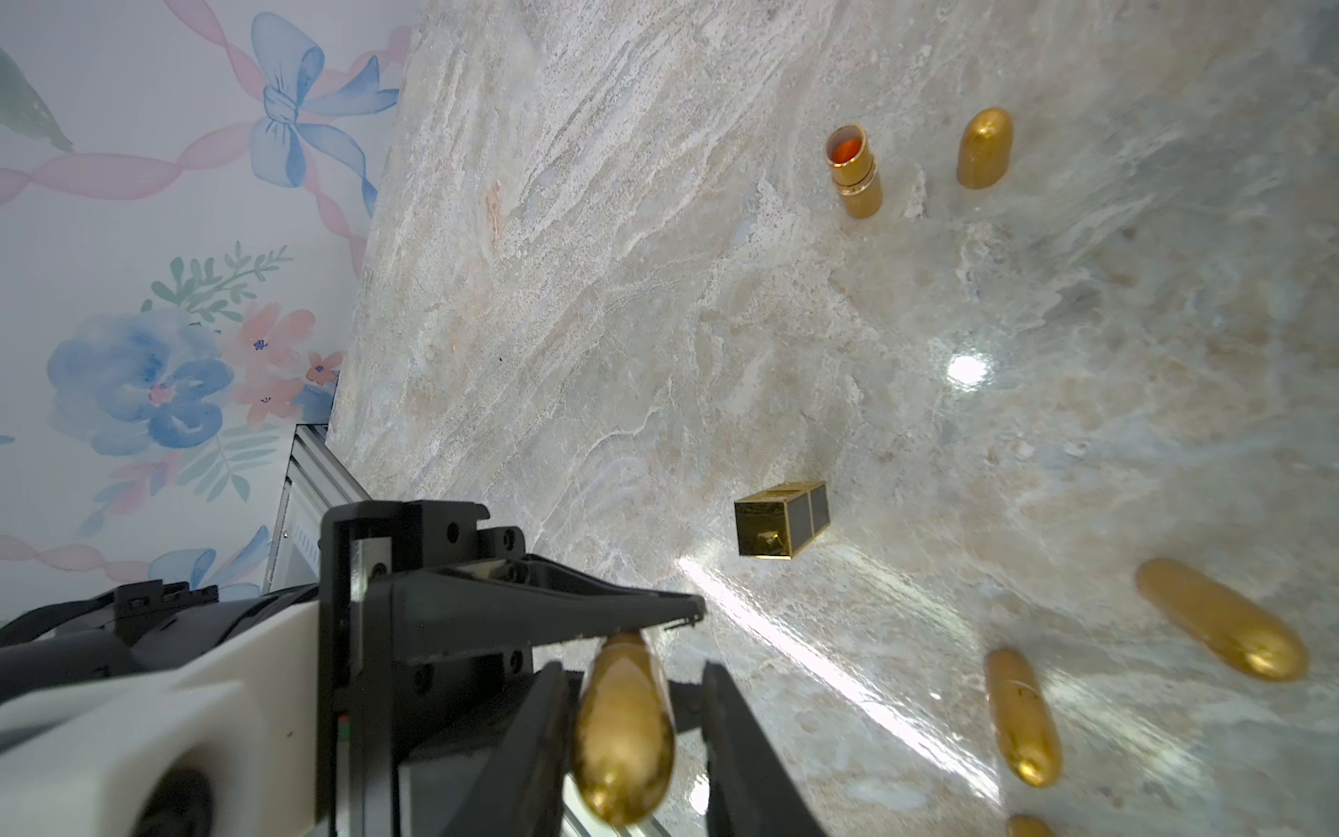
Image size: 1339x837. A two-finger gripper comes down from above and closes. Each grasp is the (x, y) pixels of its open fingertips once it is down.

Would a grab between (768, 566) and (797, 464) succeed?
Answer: Yes

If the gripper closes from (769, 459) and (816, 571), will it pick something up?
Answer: Yes

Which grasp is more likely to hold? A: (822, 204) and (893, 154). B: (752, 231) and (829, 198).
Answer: A

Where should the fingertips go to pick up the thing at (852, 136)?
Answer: [[815, 203], [902, 155]]

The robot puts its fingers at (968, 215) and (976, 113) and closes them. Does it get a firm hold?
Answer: Yes

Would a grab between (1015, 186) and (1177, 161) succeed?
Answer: No

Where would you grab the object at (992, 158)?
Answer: [[930, 188], [1039, 130]]

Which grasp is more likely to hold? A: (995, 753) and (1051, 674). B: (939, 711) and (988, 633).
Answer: A

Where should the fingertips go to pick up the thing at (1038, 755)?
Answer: [[958, 710], [1088, 718]]

